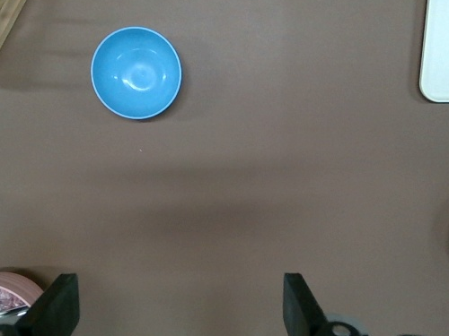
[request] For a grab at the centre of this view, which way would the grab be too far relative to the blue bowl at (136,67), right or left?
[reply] right
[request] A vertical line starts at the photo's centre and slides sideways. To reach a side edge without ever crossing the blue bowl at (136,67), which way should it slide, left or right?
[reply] right
